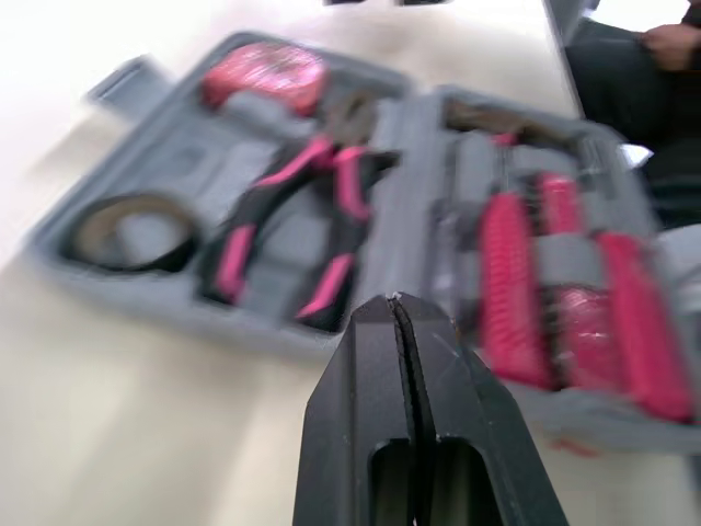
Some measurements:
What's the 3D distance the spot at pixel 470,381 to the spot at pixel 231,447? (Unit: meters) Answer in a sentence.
Taking depth into account, the spot at pixel 470,381 and the spot at pixel 231,447 are 0.091 m apart.

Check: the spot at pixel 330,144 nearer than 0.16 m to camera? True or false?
False

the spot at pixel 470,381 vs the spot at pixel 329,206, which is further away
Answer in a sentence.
Comparing how far the spot at pixel 470,381 and the spot at pixel 329,206 are from the camera, the farther is the spot at pixel 329,206.

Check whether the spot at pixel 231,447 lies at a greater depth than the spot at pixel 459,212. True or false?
False

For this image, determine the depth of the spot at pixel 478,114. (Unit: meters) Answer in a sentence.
In this image, the depth of the spot at pixel 478,114 is roughly 0.251 m.

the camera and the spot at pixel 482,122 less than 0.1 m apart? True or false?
False

